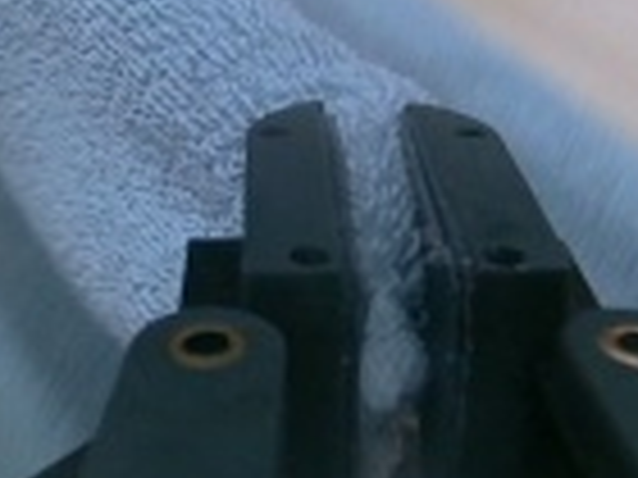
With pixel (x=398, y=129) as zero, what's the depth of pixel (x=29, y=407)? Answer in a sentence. Seen from the camera, pixel (x=29, y=407) lies further off than pixel (x=398, y=129) by about 117 millimeters.
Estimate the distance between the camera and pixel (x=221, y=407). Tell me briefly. The image puts pixel (x=221, y=407) at a depth of 65 millimeters.
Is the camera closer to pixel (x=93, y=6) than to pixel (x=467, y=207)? no
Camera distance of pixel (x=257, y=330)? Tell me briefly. The camera depth at pixel (x=257, y=330) is 73 millimeters.
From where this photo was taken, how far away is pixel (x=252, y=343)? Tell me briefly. The distance between the lens and pixel (x=252, y=343) is 71 millimeters.
